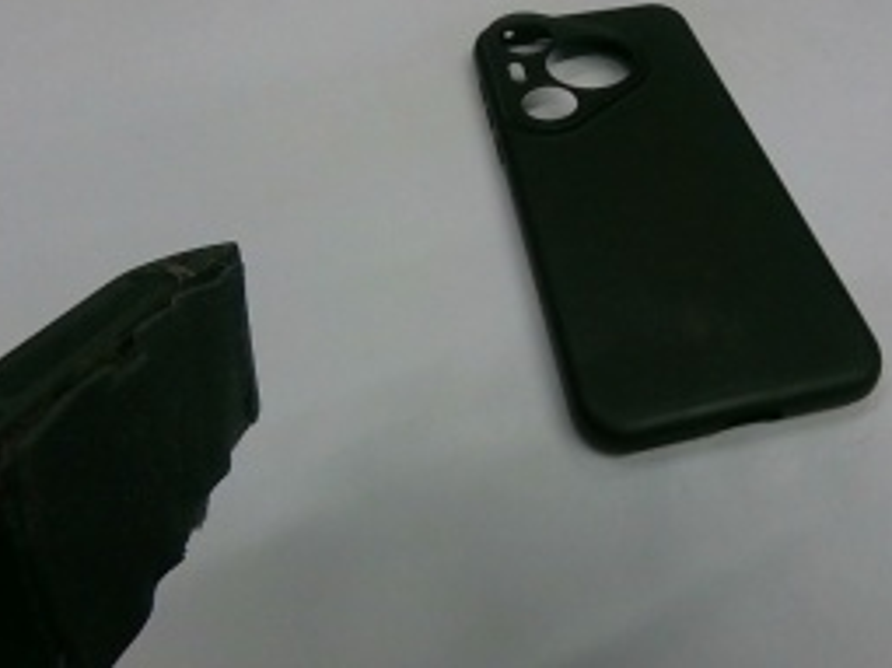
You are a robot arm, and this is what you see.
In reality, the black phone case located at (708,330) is 7.5 cm wide.
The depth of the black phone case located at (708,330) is 18.6 cm.
